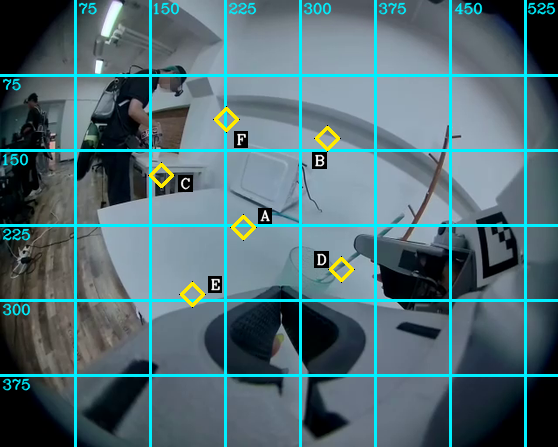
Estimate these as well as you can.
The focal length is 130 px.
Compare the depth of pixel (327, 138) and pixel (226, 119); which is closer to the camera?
pixel (327, 138)
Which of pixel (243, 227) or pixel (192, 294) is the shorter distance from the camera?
pixel (192, 294)
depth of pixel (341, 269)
around 368 mm
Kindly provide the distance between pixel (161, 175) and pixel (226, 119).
around 1664 mm
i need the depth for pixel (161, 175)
around 1785 mm
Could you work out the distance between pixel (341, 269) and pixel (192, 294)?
around 383 mm
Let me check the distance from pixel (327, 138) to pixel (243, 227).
around 969 mm
